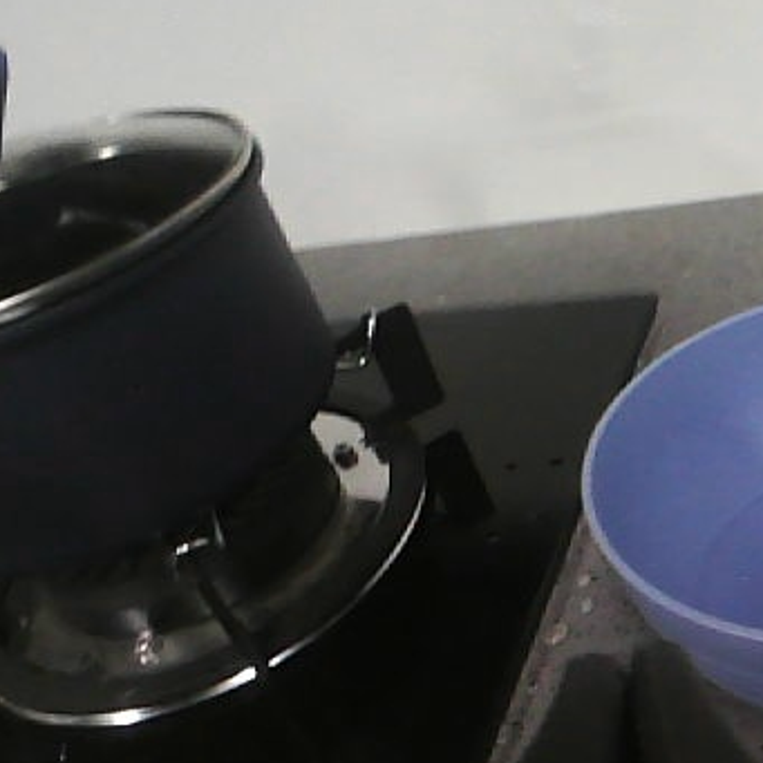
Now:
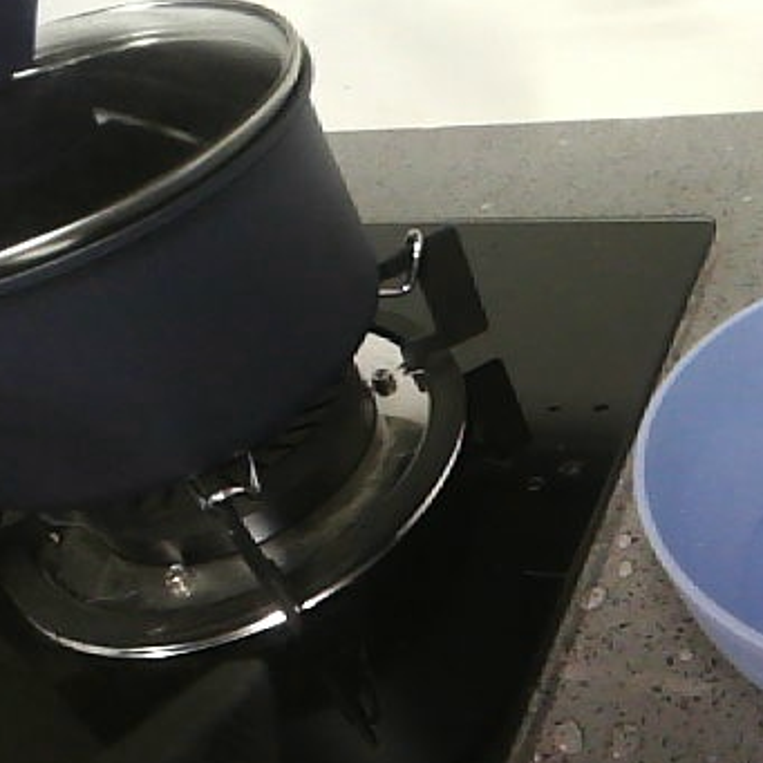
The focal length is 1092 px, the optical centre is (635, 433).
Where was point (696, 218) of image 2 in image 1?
[639, 293]
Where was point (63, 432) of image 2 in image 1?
[30, 495]
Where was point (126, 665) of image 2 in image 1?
[96, 736]
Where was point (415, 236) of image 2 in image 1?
[369, 312]
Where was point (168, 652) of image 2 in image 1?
[140, 715]
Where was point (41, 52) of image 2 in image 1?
[9, 159]
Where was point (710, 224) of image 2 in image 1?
[652, 298]
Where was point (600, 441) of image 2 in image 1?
[558, 496]
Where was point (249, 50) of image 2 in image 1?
[204, 148]
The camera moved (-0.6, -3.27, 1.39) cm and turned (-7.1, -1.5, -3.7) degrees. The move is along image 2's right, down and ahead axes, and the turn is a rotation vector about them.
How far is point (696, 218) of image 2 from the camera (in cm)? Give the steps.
Match in image 1: (639, 293)
Lens distortion: small
Without the rotation = (639, 293) rotated by (7.1, 1.5, 3.7) degrees = (682, 154)
Parallax in y = 154 − 218 = -64 px
Pixels from centre = 154 − 433 = -279 px
Depth = (focal length × move down − pixels from centre × move ahead) ÷ parallax = (1092 × (-3.27) − (-279) × 1.39) ÷ (-64) = (-3570.84 − (-387.81)) ÷ (-64) = -3183.03 ÷ (-64) = 49.7 cm
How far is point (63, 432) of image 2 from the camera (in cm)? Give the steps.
Match in image 1: (30, 495)
Lens distortion: small
Without the rotation = (30, 495) rotated by (7.1, 1.5, 3.7) degrees = (67, 322)
Parallax in y = 322 − 432 = -110 px
Pixels from centre = 322 − 433 = -111 px
Depth = (focal length × move down − pixels from centre × move ahead) ÷ parallax = (1092 × (-3.27) − (-111) × 1.39) ÷ (-110) = (-3570.84 − (-154.29)) ÷ (-110) = -3416.55 ÷ (-110) = 31.1 cm
